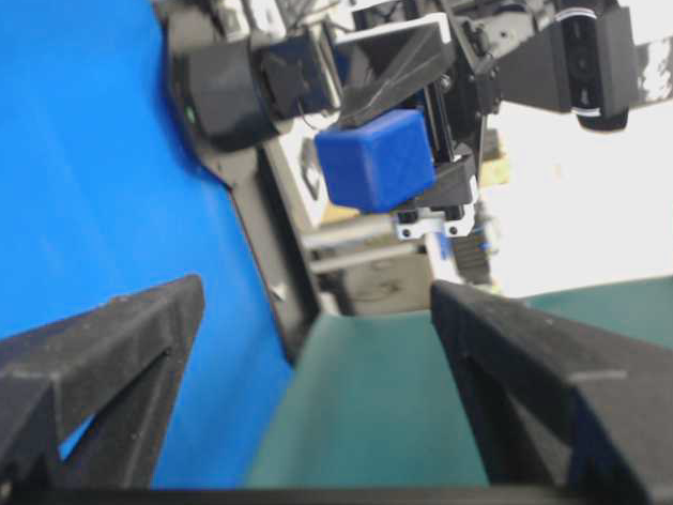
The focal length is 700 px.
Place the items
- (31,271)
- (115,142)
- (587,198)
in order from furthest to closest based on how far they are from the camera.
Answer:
(587,198) → (115,142) → (31,271)

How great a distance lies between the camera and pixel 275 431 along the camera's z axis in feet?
2.636

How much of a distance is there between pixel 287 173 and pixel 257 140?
0.386m

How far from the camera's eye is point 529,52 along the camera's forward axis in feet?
1.353

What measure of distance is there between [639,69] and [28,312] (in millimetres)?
426

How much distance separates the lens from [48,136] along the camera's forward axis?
54.0 centimetres

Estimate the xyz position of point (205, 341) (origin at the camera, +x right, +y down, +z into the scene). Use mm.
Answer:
(-132, 90, 702)

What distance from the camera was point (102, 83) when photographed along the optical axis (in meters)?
0.619

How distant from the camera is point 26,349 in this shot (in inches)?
3.96

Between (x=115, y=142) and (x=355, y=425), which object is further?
(x=355, y=425)

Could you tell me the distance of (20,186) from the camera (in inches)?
19.69

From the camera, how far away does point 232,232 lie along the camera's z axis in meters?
0.798

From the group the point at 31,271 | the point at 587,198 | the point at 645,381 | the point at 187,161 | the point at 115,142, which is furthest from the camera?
the point at 587,198

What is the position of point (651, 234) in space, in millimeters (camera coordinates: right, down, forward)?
(1215, -68, 2685)

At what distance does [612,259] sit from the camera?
2743 mm

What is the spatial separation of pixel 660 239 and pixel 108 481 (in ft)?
9.434

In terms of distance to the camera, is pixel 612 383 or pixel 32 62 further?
pixel 32 62

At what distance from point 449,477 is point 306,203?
626mm

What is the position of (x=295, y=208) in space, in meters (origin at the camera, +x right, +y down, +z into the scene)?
(-0.070, -0.076, 1.198)

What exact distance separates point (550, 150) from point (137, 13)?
7.061 ft

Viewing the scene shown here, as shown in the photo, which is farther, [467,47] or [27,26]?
[27,26]

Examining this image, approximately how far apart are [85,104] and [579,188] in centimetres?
237.2

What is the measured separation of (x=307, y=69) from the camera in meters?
0.744
